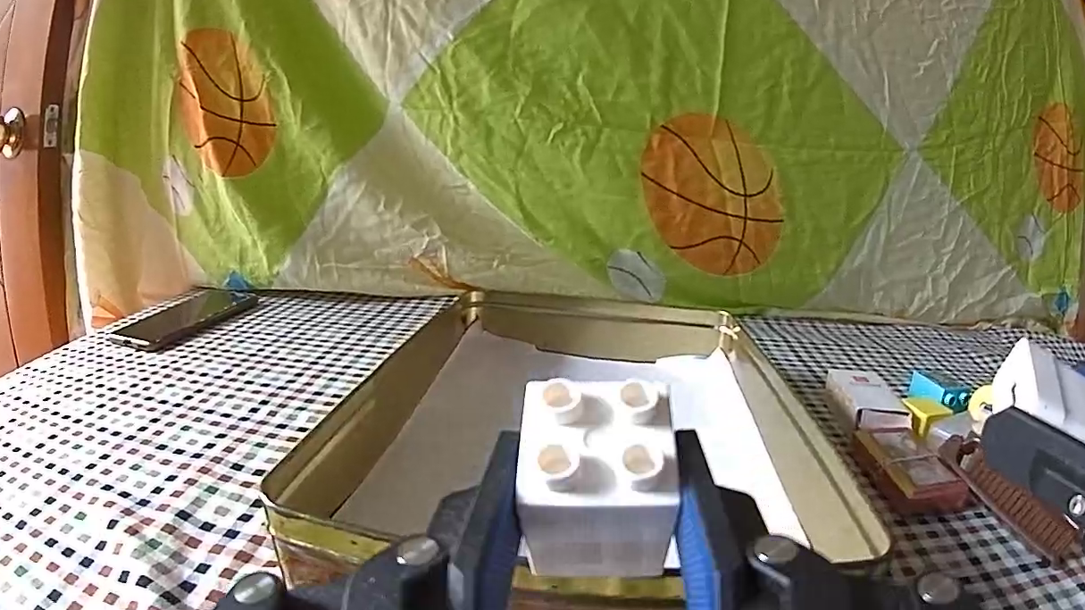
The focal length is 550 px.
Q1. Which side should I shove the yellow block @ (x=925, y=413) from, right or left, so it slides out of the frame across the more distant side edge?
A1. Right

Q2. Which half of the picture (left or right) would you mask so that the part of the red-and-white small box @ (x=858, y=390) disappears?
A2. Right

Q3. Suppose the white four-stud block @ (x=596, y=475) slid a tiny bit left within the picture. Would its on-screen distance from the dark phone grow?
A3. No

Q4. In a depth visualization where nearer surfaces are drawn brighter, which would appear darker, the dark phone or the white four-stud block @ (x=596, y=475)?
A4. The dark phone

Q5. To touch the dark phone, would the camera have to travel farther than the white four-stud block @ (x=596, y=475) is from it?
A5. Yes

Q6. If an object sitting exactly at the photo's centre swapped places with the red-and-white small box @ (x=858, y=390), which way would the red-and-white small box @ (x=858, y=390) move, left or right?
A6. Left

